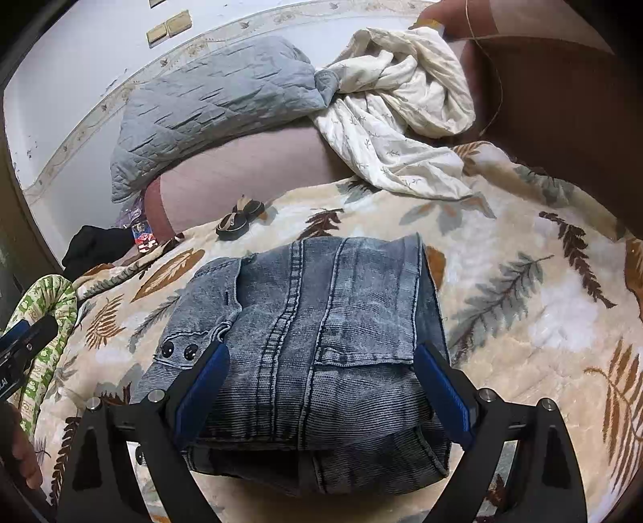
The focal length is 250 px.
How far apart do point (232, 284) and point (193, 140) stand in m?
0.474

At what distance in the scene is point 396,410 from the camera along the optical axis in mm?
105

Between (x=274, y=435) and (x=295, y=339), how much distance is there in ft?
0.213

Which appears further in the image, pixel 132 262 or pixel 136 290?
pixel 132 262

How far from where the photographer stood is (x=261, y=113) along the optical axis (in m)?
0.438

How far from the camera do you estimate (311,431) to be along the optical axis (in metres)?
0.104

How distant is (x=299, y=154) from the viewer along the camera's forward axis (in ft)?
1.606

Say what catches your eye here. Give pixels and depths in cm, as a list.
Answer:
- leaf-patterned blanket [522,302]: 17.4 cm
- folded pants [314,342]: 15.1 cm

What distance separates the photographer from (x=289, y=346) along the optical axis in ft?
0.491

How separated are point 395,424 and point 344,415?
0.085 feet

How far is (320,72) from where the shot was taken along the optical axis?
40.9cm

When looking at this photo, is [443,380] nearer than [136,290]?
Yes

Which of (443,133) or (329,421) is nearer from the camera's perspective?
(329,421)

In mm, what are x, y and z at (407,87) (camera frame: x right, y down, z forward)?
(195, -422, 406)

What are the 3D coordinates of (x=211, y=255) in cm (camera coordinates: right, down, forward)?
(-18.8, -3.5, 39.6)

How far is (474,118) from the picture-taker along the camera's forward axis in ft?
1.294

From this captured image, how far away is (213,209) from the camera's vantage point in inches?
20.50

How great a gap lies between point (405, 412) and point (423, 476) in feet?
0.132
